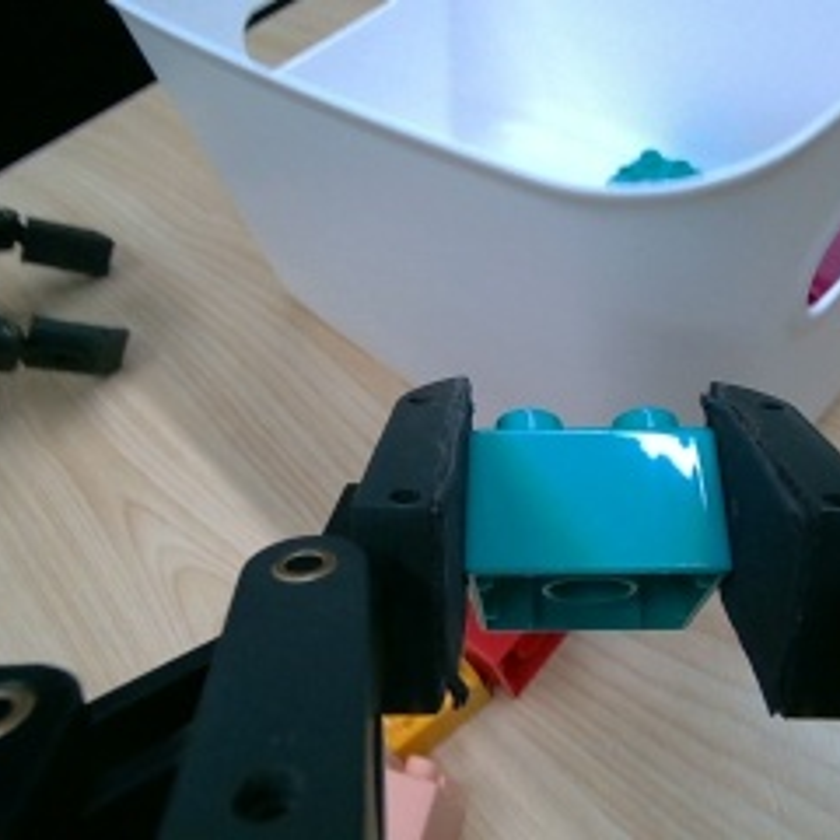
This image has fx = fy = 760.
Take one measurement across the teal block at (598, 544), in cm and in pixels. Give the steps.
Actual size ≈ 2.9 cm
Edge pixels: (598, 428), (598, 628)
Size in the image = 628 - 428 = 200 px
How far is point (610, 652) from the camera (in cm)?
23.6
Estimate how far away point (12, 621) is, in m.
0.282
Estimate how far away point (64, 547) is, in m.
0.299
